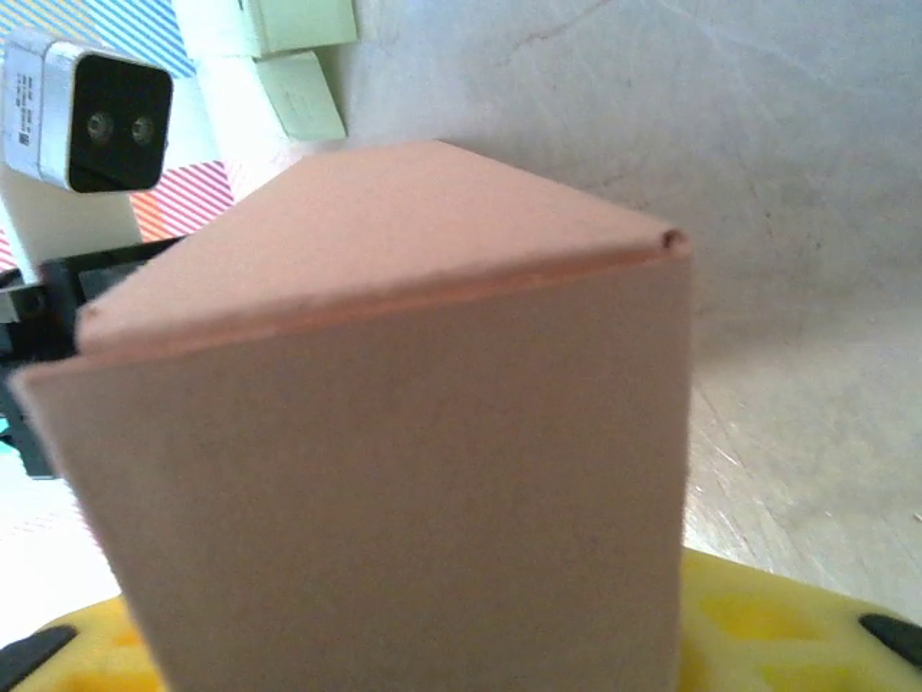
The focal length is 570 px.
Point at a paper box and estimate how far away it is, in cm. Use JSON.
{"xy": [404, 433], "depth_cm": 4.9}
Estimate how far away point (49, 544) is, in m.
0.63
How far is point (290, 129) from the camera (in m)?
0.26
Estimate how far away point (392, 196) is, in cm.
8.5
